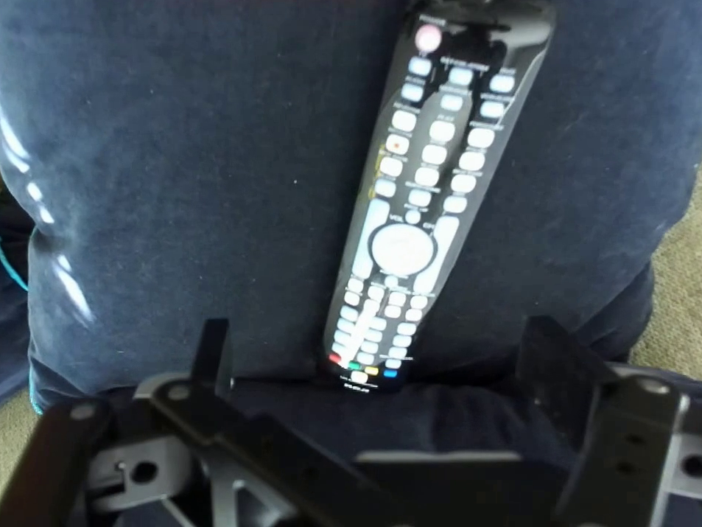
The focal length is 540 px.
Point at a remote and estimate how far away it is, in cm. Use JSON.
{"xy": [471, 46], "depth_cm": 17.9}
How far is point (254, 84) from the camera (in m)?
0.21
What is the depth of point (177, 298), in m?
0.27
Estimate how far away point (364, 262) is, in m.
0.24
